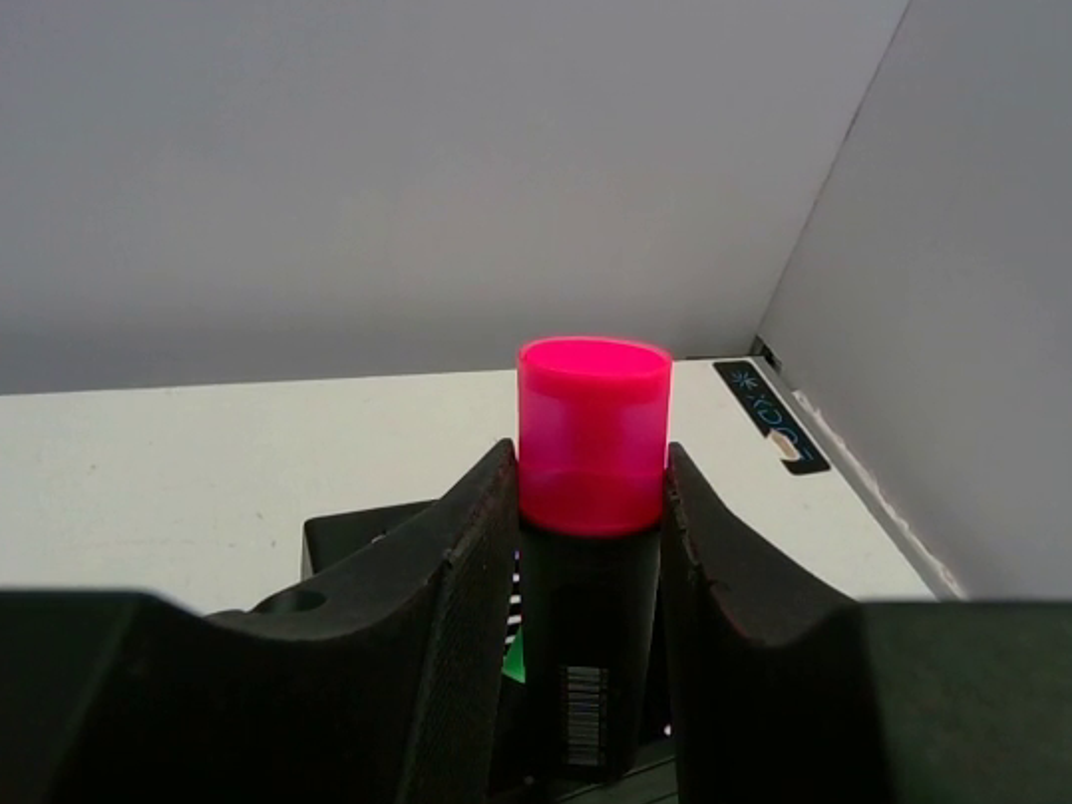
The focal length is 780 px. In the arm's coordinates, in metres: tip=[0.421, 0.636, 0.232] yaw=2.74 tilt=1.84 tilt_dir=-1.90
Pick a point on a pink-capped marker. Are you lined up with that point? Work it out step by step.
Pink-capped marker: at (593, 486)
Going straight down, the gripper lands at: (590, 462)
Error right in the picture ≈ -0.002 m
Error up in the picture ≈ -0.017 m
Picture right, in the arm's axes = (cos(yaw), sin(yaw)) = (cos(2.74), sin(2.74)) = (-0.920, 0.391)
Picture up, in the arm's axes = (-sin(yaw), cos(yaw)) = (-0.391, -0.920)
Move = error right * picture right + error up * picture up = -0.002 * (-0.920, 0.391) + (-0.017) * (-0.391, -0.920) = (0.008, 0.015) m
Goal = tip + move = (0.421, 0.636) + (0.008, 0.015) = (0.429, 0.651) m
Length of the move = sqrt(0.008^2 + 0.015^2) = 0.017 m
Lined up (within 0.02 m)? 0.017 < 0.02, so yes
